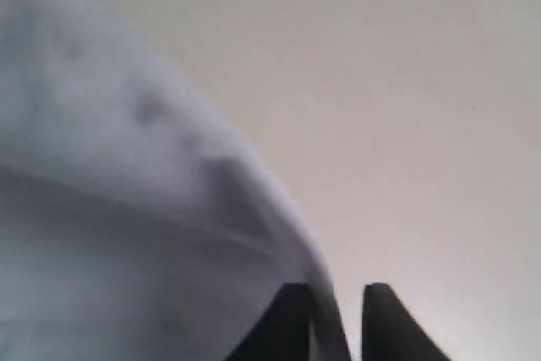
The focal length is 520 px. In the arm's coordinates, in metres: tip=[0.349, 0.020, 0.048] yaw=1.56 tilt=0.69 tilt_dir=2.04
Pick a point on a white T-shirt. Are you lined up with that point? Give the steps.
White T-shirt: at (116, 260)
Spot straight below the gripper: (202, 256)
Gap right in the image ≈ -0.028 m
Gap up in the image ≈ 0.002 m
Image right, in the arm's axes = (cos(yaw), sin(yaw)) = (cos(1.56), sin(1.56)) = (0.011, 1.000)
Image up, in the arm's axes = (-sin(yaw), cos(yaw)) = (-1.000, 0.011)
Move = gap right * image right + gap up * image up = -0.028 * (0.011, 1.000) + 0.002 * (-1.000, 0.011) = (-0.002, -0.028) m
New position = tip + move = (0.349, 0.020) + (-0.002, -0.028) = (0.347, -0.008) m
Distance to move = sqrt((-0.002)^2 + (-0.028)^2) = 0.028 m
Lined up (within 0.02 m)? 0.028 >= 0.02, so no
